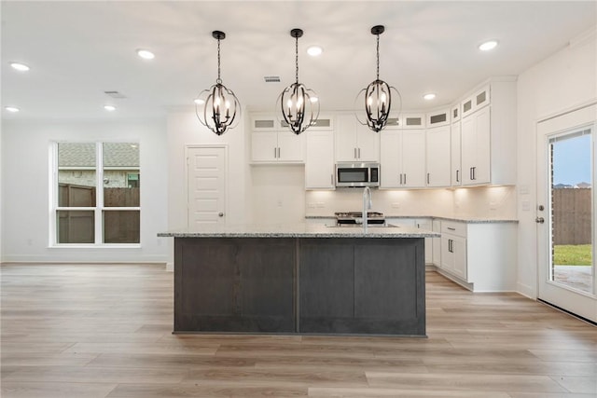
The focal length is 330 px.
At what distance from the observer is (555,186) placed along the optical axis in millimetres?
3635

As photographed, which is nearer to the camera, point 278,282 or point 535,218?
point 278,282

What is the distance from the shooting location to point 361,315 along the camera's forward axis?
113 inches

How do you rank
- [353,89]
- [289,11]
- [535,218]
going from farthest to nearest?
[353,89] → [535,218] → [289,11]

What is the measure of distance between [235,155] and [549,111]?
166 inches

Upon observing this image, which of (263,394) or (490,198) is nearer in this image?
(263,394)

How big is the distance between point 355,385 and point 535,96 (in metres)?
3.88

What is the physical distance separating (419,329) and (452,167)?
329cm

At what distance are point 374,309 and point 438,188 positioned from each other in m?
3.53

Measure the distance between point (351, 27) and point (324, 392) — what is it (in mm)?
2948

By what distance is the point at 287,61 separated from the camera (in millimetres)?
3730

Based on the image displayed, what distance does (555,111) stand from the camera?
3.58 m

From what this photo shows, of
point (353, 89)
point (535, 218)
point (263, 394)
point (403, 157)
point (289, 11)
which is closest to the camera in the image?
point (263, 394)

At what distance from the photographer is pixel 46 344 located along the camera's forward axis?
276 centimetres

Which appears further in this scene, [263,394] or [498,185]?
[498,185]

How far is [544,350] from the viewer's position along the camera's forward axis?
8.43ft

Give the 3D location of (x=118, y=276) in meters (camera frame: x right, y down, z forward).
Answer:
(-2.89, 1.24, 5.30)

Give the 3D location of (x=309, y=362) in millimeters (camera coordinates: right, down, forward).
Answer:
(78, 1191, 2414)

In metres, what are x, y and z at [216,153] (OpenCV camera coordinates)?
(-1.35, -0.75, 5.46)

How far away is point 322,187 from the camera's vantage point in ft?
18.9

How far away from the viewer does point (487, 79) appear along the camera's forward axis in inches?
170

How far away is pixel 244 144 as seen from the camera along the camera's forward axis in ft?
18.0

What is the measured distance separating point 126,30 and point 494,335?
4.31 meters
